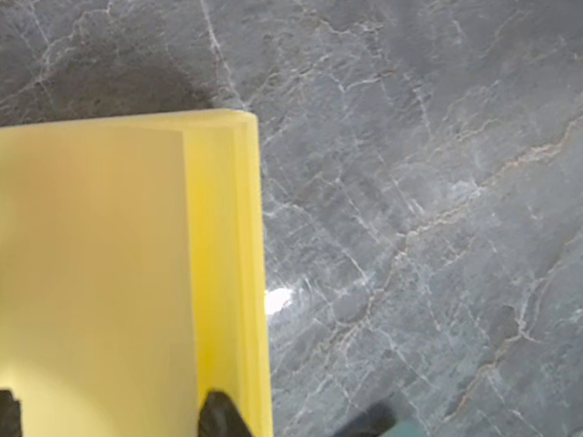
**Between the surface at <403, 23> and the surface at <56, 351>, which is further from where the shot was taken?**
The surface at <403, 23>

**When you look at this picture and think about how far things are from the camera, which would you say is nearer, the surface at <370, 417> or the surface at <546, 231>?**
The surface at <370, 417>

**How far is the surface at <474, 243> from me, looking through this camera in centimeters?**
20.8 cm

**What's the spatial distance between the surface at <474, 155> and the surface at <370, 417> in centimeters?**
7.7 cm

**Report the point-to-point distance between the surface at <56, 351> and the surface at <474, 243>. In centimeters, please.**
13.9 cm

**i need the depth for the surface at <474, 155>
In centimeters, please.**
20.2 cm

